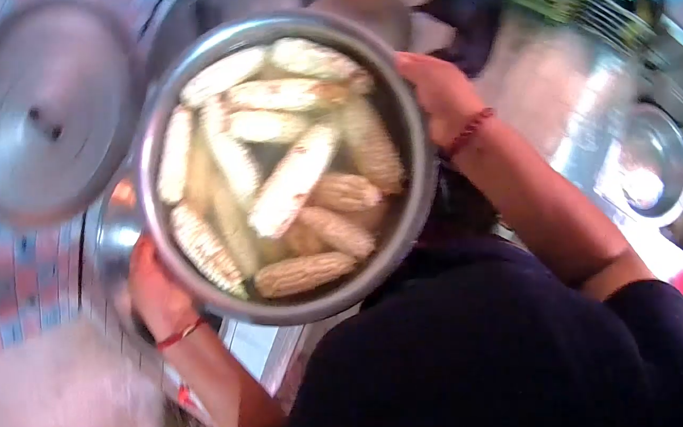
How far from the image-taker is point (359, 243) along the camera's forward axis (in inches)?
14.85

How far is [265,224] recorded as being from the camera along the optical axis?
0.363m

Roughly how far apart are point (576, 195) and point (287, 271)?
1.061 feet

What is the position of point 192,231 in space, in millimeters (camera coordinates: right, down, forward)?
(-192, 20, 387)

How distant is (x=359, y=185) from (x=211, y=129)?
8.03 inches

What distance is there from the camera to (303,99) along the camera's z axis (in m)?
0.372

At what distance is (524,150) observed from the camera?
260 millimetres

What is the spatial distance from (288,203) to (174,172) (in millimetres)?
170

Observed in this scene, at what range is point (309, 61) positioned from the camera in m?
0.368

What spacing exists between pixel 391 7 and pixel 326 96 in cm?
31.2

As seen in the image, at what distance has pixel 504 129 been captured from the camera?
263 millimetres

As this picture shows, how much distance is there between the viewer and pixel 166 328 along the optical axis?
0.322 meters

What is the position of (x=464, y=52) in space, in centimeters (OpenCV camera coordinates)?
(22.1, -31.0, 53.5)

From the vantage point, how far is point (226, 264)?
15.09 inches

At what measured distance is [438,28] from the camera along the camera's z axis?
537 mm

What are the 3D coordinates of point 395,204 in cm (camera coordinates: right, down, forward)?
(6.4, -1.1, 38.6)
